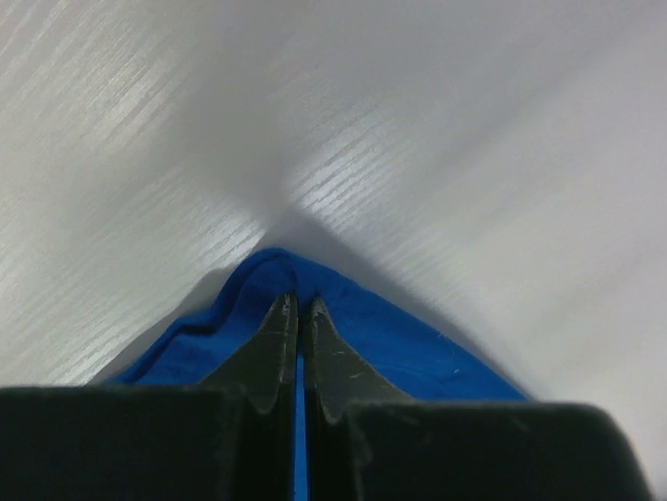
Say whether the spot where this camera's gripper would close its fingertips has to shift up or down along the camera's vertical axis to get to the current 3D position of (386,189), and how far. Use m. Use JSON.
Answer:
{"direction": "up", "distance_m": 0.041}

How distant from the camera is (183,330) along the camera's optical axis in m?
0.18

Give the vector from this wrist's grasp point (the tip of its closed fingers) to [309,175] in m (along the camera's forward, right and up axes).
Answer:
(0.002, 0.003, 0.044)

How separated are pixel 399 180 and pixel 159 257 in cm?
8.9

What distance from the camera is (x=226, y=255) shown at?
162 mm

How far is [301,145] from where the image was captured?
0.474 feet

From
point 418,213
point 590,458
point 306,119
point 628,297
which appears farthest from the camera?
point 628,297

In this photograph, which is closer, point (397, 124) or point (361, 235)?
point (397, 124)

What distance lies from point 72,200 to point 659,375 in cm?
30.2

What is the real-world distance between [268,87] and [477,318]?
137 mm

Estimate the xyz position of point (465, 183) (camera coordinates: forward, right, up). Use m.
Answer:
(0.165, 0.047, 0.024)

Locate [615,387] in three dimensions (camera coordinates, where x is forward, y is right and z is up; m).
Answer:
(0.260, 0.156, -0.076)

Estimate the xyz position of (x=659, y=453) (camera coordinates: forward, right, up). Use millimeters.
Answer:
(315, 217, -135)

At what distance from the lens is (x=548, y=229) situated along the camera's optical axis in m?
0.18

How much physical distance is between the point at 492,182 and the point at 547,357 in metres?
0.11

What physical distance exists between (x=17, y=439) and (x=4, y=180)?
0.13 meters

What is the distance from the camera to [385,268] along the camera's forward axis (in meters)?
0.18

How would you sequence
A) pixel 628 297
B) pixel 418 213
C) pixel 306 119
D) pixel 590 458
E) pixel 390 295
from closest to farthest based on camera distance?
pixel 590 458
pixel 306 119
pixel 418 213
pixel 390 295
pixel 628 297

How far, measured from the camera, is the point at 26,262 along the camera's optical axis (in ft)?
0.49

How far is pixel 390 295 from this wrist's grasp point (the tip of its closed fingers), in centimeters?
5.3

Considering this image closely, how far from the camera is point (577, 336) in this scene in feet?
0.74

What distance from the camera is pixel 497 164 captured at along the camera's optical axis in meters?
0.16

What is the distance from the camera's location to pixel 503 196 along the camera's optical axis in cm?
17.1

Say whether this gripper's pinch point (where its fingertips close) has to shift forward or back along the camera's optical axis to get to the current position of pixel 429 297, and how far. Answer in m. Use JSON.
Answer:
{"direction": "forward", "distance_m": 0.045}

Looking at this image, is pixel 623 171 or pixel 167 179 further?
pixel 623 171

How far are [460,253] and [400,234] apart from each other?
0.03 metres

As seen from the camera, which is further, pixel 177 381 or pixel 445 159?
pixel 177 381
